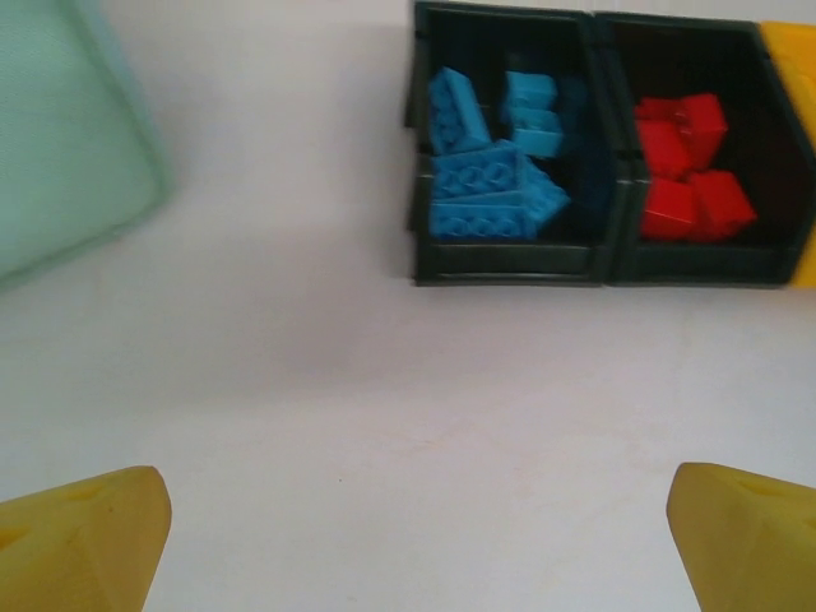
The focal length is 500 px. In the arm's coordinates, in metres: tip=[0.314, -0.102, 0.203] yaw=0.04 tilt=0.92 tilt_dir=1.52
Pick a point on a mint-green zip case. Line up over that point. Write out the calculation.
Mint-green zip case: pixel (64, 140)
Going straight down, the gripper lands at: (376, 533)
Error right in the image ≈ -0.162 m
Error up in the image ≈ 0.173 m
Image right, in the arm's axes = (cos(yaw), sin(yaw)) = (cos(0.04), sin(0.04)) = (0.999, 0.040)
Image up, in the arm's axes = (-sin(yaw), cos(yaw)) = (-0.040, 0.999)
Move = error right * image right + error up * image up = -0.162 * (0.999, 0.040) + 0.173 * (-0.040, 0.999) = (-0.169, 0.166) m
Target = tip + move = (0.314, -0.102) + (-0.169, 0.166) = (0.145, 0.064) m
Distance to move = sqrt((-0.169)^2 + 0.166^2) = 0.237 m
Lined up to begin with (within 0.02 m)? 0.237 >= 0.02, so no
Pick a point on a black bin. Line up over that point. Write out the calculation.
Black bin: pixel (508, 153)
Going straight down, the gripper lands at: (376, 533)
Error right in the image ≈ 0.076 m
Error up in the image ≈ 0.217 m
Image right, in the arm's axes = (cos(yaw), sin(yaw)) = (cos(0.04), sin(0.04)) = (0.999, 0.040)
Image up, in the arm's axes = (-sin(yaw), cos(yaw)) = (-0.040, 0.999)
Move = error right * image right + error up * image up = 0.076 * (0.999, 0.040) + 0.217 * (-0.040, 0.999) = (0.067, 0.220) m
Target = tip + move = (0.314, -0.102) + (0.067, 0.220) = (0.381, 0.118) m
Distance to move = sqrt(0.067^2 + 0.220^2) = 0.230 m
Lined up to begin with (within 0.02 m)? 0.230 >= 0.02, so no
